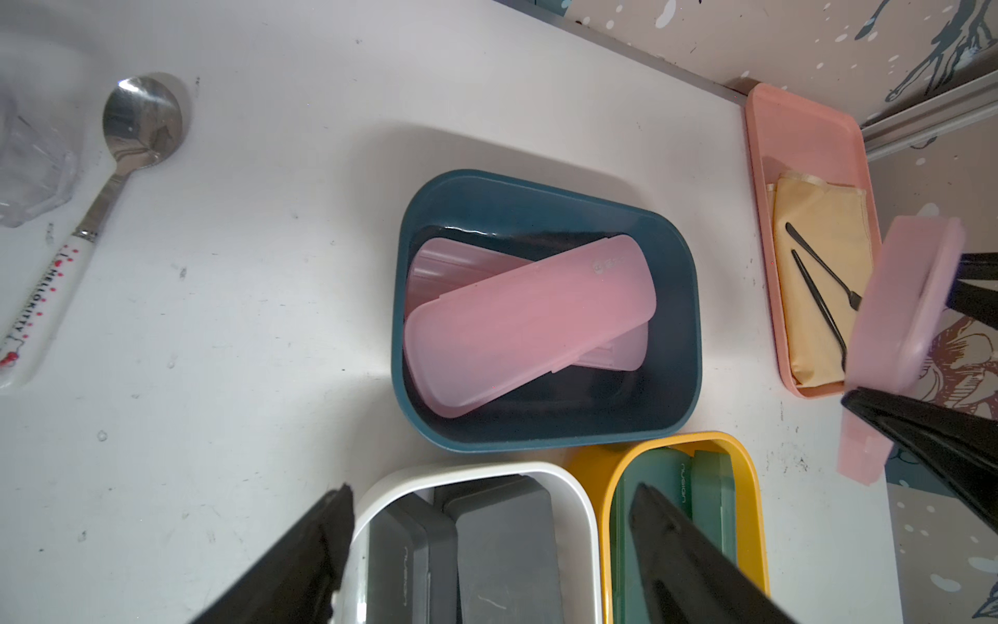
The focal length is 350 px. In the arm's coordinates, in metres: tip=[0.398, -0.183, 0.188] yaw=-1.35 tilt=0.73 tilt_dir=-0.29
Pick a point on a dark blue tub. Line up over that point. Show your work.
Dark blue tub: pixel (540, 195)
Spot straight below the gripper: (414, 432)
Offset right in the picture: about 0.087 m
Offset up in the picture: about 0.147 m
Picture right, in the arm's axes = (cos(yaw), sin(yaw)) = (cos(-1.35), sin(-1.35)) = (0.219, -0.976)
Picture up, in the arm's axes = (-sin(yaw), cos(yaw)) = (0.976, 0.219)
Move = offset right * picture right + offset up * picture up = 0.087 * (0.219, -0.976) + 0.147 * (0.976, 0.219) = (0.163, -0.053) m
Target = tip + move = (0.398, -0.183) + (0.163, -0.053) = (0.561, -0.236) m
Length of the move = sqrt(0.163^2 + (-0.053)^2) = 0.171 m
Lined up before the move (within 0.02 m)? 0.171 >= 0.02, so no
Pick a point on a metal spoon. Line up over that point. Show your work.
Metal spoon: pixel (143, 123)
Spot straight below the gripper: (414, 432)
Offset right in the picture: about -0.152 m
Offset up in the picture: about 0.165 m
Picture right, in the arm's axes = (cos(yaw), sin(yaw)) = (cos(-1.35), sin(-1.35)) = (0.219, -0.976)
Picture up, in the arm's axes = (-sin(yaw), cos(yaw)) = (0.976, 0.219)
Move = offset right * picture right + offset up * picture up = -0.152 * (0.219, -0.976) + 0.165 * (0.976, 0.219) = (0.128, 0.184) m
Target = tip + move = (0.398, -0.183) + (0.128, 0.184) = (0.526, 0.001) m
Length of the move = sqrt(0.128^2 + 0.184^2) = 0.224 m
Lined up before the move (within 0.02 m)? 0.224 >= 0.02, so no
